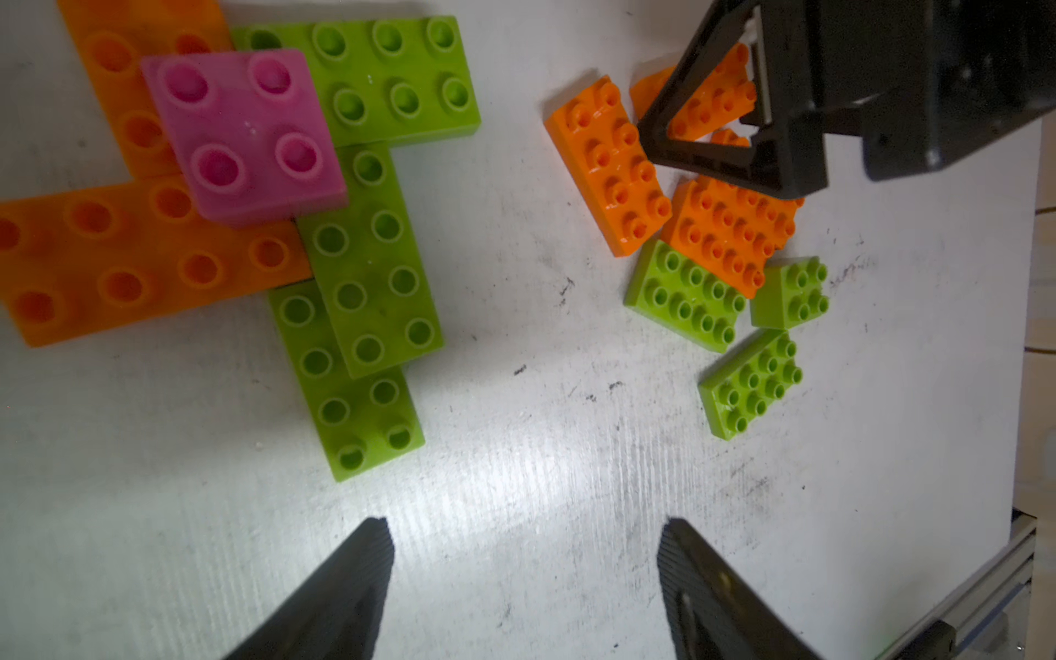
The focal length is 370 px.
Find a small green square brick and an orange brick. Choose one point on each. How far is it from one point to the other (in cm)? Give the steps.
Small green square brick: at (792, 291), depth ~ 19.4 cm
Orange brick: at (732, 228), depth ~ 18.7 cm
Gap in the image plane ~ 4.6 cm
Depth gap = 19.4 - 18.7 = 0.7 cm
Distance = sqrt(gap in the image plane**2 + depth gap**2) = sqrt(4.6**2 + 0.7**2) = 4.7 cm
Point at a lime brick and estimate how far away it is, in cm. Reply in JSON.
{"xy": [682, 297], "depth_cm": 17.8}
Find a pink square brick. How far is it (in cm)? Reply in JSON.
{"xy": [247, 138], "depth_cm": 8.3}
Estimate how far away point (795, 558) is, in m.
0.25
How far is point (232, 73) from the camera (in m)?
0.08
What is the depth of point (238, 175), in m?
0.08
